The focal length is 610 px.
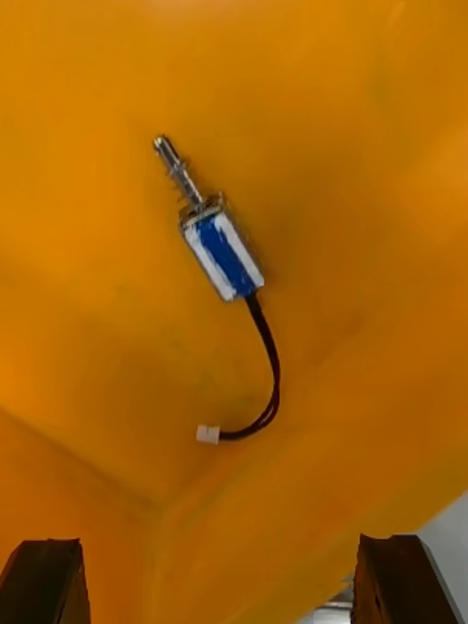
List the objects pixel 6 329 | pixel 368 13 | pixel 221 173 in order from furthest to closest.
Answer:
pixel 6 329 → pixel 221 173 → pixel 368 13

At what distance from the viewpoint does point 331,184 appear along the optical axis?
186mm

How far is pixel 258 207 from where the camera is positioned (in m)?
0.189

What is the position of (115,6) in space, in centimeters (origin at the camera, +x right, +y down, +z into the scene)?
(-3.3, -8.4, 16.1)

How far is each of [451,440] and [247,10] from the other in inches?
4.98

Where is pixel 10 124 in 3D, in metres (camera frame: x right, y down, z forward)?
(-0.066, -0.056, 0.175)

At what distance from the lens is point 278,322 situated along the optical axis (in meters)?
0.208

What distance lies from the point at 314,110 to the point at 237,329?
3.03 inches

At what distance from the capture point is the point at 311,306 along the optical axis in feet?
0.675

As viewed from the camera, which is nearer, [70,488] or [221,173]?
[221,173]

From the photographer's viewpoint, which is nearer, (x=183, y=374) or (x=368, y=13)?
(x=368, y=13)

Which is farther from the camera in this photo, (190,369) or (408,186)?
(190,369)

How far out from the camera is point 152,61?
0.551 ft

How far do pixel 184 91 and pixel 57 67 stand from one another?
0.037 m

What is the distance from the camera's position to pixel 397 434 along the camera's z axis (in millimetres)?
172

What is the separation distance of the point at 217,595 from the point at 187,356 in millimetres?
76

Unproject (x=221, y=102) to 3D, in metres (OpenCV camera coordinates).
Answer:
(-0.004, -0.061, 0.174)

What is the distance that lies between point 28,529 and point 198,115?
0.463 ft

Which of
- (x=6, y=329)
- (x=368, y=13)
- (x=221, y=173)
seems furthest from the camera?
(x=6, y=329)

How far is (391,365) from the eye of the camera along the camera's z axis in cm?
19.3

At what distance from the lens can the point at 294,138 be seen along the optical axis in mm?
180

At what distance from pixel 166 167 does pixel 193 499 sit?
128mm

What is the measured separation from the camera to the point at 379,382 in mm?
192
